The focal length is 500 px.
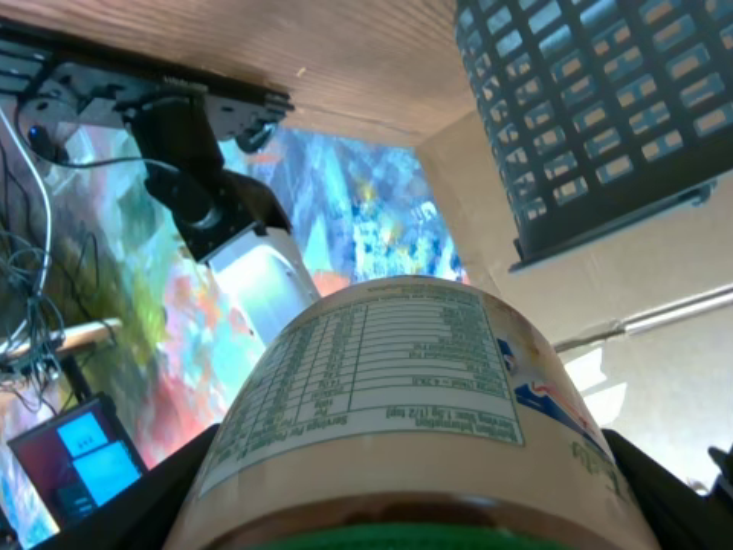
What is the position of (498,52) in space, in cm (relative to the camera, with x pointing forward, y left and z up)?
(42.0, -11.5, 19.3)

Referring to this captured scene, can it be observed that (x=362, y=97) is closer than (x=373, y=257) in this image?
Yes

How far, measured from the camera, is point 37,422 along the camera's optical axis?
1675 millimetres

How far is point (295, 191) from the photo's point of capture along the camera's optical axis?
1.101 meters

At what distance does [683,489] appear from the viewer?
0.215ft

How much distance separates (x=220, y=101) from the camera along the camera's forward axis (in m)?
0.472

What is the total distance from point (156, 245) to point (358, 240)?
2.194 feet

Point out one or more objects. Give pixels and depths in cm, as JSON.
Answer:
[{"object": "jar", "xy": [410, 388], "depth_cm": 7.2}]

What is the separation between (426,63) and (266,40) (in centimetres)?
23.8

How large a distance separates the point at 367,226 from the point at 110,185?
34.30 inches

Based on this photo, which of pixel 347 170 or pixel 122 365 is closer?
pixel 347 170

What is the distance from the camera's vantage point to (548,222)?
0.405m

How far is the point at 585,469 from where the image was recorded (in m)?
0.065

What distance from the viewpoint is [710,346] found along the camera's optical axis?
0.705m

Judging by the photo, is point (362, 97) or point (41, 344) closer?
point (362, 97)

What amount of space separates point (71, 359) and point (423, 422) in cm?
187.5

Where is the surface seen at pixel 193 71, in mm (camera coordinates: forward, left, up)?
(450, 151, 179)

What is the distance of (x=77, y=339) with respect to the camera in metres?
1.561
